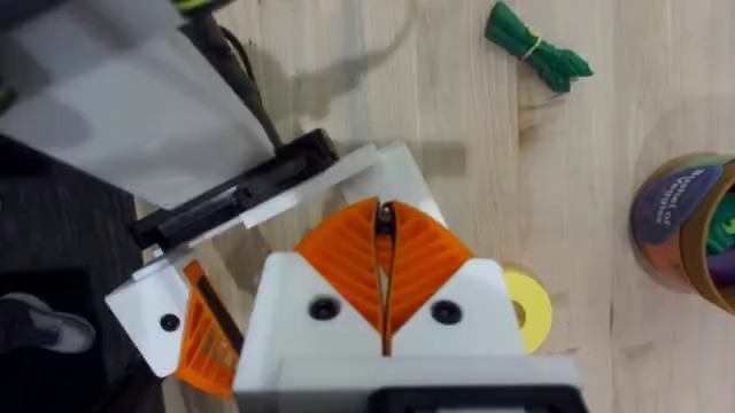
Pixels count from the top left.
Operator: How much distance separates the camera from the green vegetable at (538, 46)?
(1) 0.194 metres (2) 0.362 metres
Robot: (2) 0.362 metres
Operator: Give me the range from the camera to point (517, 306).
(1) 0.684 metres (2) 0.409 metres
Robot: (2) 0.409 metres
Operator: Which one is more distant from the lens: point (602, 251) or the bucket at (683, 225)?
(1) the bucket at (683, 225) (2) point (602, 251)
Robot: (2) point (602, 251)
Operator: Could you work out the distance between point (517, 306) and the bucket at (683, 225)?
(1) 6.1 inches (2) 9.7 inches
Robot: (1) 6.1 inches
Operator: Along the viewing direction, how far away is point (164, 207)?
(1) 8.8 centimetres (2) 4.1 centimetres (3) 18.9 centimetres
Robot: (3) 18.9 centimetres
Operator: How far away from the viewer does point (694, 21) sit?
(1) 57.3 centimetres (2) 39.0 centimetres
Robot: (2) 39.0 centimetres
